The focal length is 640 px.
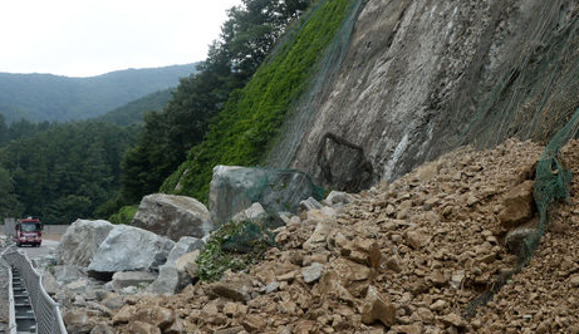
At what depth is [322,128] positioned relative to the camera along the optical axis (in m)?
22.6

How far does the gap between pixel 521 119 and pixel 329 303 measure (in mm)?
6520

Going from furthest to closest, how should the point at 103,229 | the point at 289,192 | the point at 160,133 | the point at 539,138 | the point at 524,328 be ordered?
the point at 160,133 → the point at 103,229 → the point at 289,192 → the point at 539,138 → the point at 524,328

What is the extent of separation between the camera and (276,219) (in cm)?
1369

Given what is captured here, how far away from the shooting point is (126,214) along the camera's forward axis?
143ft

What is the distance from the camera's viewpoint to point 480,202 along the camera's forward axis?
1054 centimetres

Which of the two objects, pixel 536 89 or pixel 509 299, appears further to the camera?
pixel 536 89

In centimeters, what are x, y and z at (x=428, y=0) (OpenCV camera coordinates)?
(454, -543, 2096)

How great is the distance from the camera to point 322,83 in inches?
1008

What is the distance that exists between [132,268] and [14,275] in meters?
3.07

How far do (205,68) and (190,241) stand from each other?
33226 mm

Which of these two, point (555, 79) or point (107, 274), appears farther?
point (107, 274)

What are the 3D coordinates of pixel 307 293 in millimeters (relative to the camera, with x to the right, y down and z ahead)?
(256, 1856, 9423)

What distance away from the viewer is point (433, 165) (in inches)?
535

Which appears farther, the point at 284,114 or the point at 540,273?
the point at 284,114

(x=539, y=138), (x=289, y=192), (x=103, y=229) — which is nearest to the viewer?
(x=539, y=138)

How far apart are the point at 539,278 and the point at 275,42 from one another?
32930 millimetres

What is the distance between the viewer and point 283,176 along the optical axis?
16.6 metres

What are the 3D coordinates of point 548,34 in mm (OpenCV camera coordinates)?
(5787, -2969, 14484)

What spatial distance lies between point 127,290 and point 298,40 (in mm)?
20731

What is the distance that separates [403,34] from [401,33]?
268 mm

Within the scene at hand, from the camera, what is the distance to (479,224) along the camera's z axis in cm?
1010

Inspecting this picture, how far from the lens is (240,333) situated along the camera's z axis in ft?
27.1
